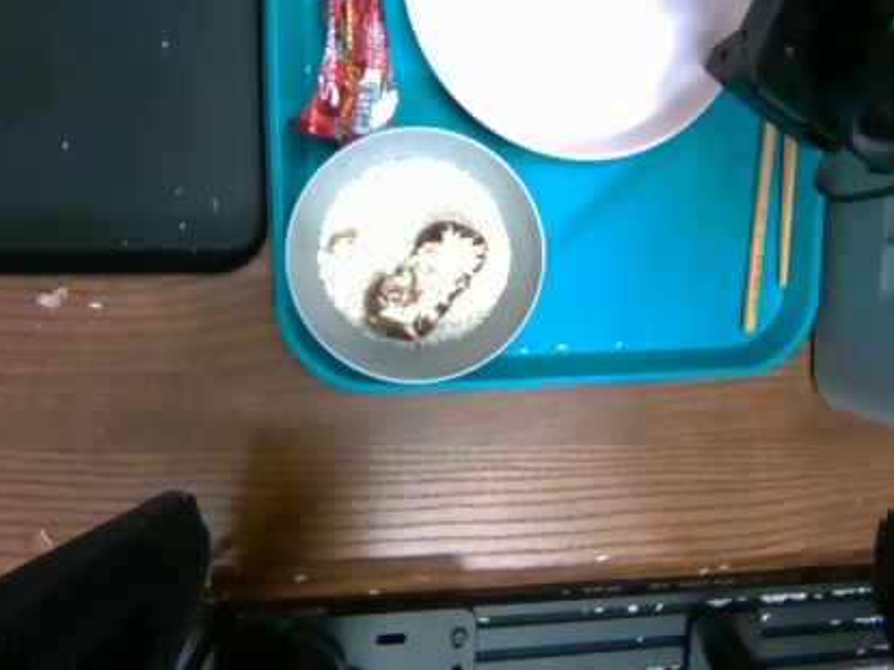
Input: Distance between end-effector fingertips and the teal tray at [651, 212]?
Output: 317 mm
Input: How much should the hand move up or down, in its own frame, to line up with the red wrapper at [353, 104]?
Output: 5 mm up
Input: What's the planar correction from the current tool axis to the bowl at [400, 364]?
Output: 69 mm to the left, 113 mm down
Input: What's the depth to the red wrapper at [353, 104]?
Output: 318 mm
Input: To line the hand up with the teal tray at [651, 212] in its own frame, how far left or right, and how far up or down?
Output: 60 mm to the right, 67 mm down
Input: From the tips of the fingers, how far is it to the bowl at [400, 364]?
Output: 255 mm
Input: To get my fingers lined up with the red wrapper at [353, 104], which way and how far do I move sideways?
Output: 86 mm to the left
